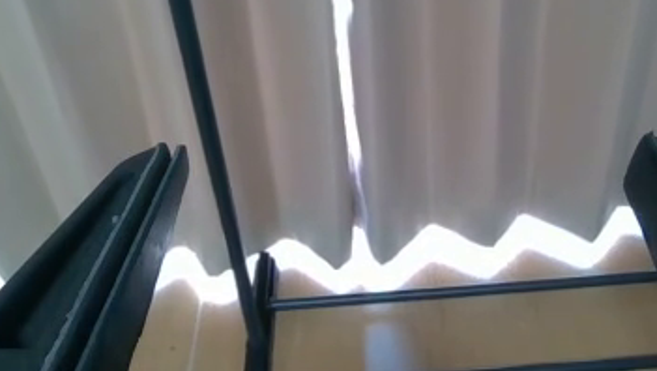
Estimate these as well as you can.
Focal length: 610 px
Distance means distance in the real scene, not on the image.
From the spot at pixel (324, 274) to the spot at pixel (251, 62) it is 16 inches.
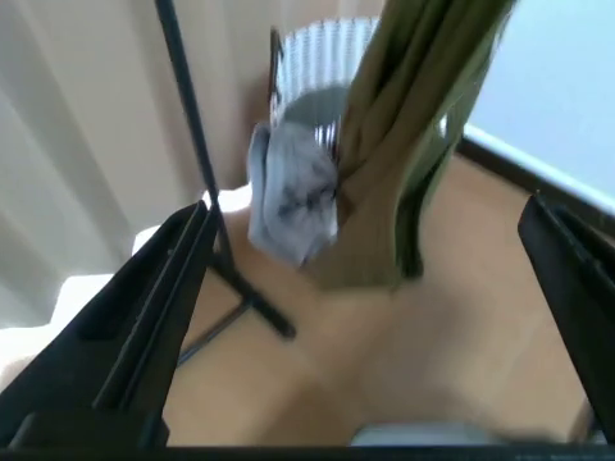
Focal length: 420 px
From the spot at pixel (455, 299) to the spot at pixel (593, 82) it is 25 inches.
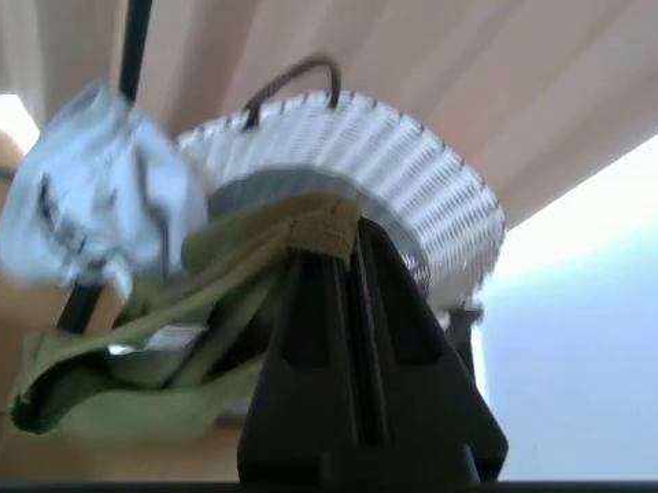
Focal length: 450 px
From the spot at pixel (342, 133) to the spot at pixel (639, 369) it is 23 inches.
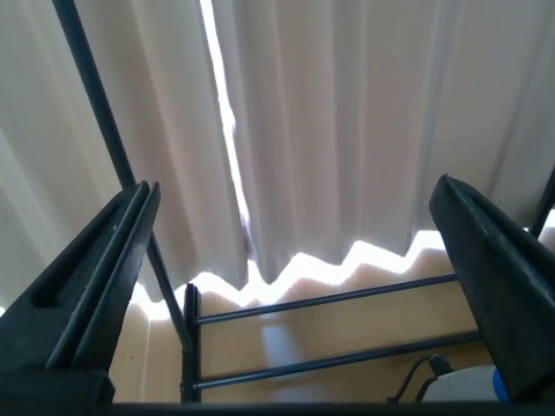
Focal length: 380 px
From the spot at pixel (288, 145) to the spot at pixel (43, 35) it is 19 inches.
